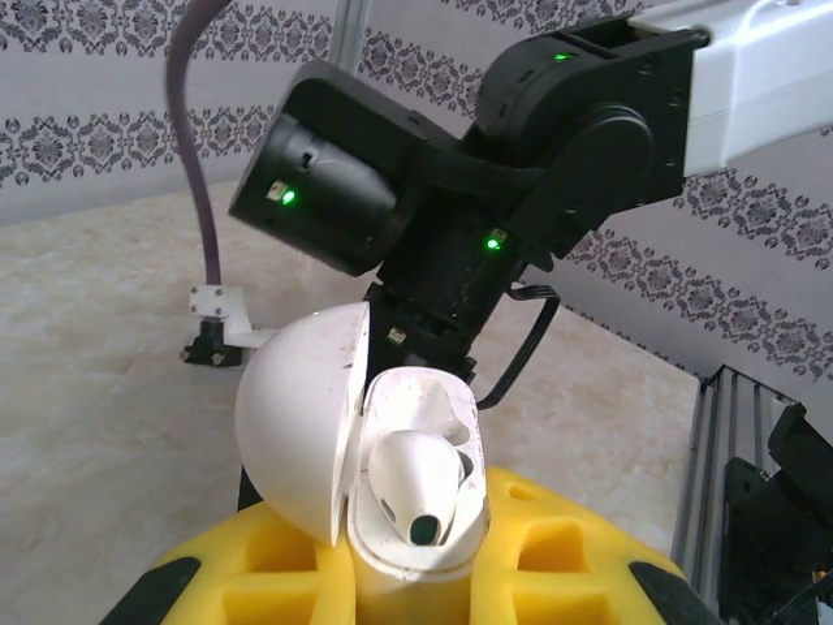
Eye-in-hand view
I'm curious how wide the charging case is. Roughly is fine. 41 mm
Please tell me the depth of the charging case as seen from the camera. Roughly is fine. 65 mm
